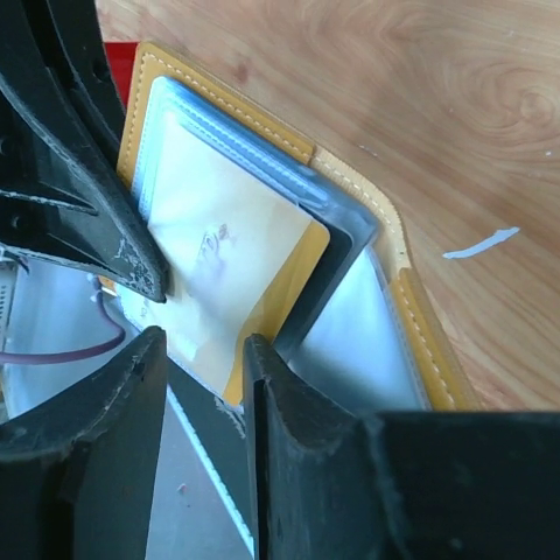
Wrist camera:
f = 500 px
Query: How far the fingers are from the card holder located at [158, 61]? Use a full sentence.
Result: The Euclidean distance from the gripper fingertips to the card holder located at [158, 61] is 3.1 inches.
